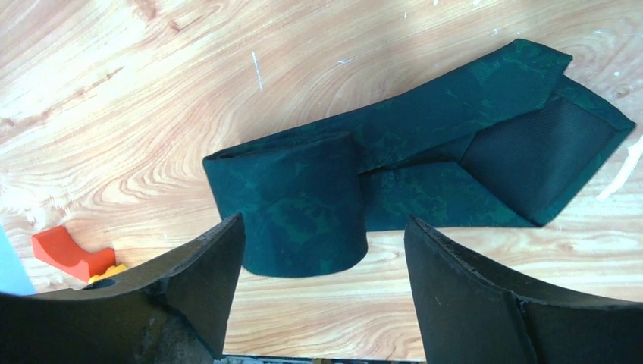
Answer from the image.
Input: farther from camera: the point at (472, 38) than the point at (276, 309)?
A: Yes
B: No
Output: B
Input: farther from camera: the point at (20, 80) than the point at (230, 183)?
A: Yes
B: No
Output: A
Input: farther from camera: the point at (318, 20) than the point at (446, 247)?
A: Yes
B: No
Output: A
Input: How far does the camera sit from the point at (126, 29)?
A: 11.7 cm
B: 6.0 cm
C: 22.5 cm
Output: C
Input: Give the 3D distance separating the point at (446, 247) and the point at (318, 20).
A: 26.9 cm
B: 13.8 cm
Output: B
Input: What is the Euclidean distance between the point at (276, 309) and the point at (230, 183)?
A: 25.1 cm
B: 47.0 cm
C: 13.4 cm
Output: C
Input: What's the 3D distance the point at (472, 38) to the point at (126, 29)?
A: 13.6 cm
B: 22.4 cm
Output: B
